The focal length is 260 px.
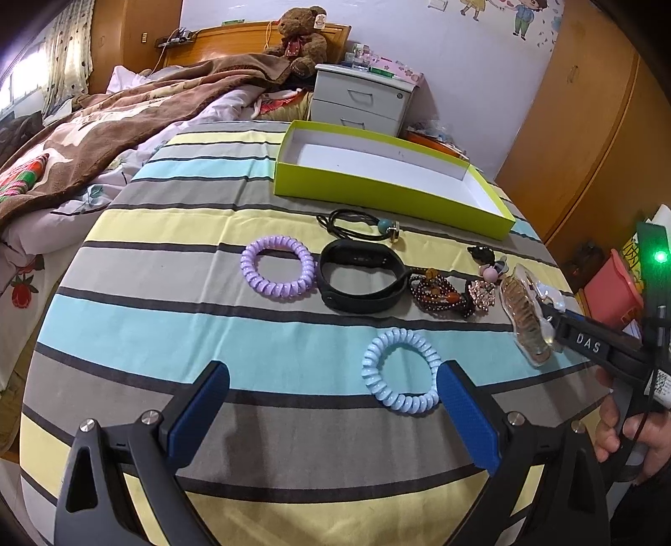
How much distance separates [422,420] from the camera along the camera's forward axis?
0.13m

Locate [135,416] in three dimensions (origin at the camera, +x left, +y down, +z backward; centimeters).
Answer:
(10.4, 6.7, -9.5)

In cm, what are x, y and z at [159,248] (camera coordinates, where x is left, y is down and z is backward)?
(13.2, -3.2, -16.4)

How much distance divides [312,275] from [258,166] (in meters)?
0.17

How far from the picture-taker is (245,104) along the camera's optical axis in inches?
25.74

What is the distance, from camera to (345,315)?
0.532ft

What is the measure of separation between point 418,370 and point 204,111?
754 mm

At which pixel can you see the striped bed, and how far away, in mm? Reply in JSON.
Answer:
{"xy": [168, 303], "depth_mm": 141}

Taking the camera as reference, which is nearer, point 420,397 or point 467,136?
point 420,397

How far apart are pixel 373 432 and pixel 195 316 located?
121mm

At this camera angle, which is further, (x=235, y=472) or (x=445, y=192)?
(x=445, y=192)

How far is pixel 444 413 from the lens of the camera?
0.13 metres

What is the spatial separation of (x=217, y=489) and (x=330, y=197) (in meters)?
0.23

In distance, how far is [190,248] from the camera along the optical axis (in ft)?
0.56

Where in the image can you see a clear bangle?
(526, 312)

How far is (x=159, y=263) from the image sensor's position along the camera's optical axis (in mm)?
157

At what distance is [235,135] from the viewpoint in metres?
0.31

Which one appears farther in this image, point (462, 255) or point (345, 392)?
point (462, 255)

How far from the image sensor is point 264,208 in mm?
210
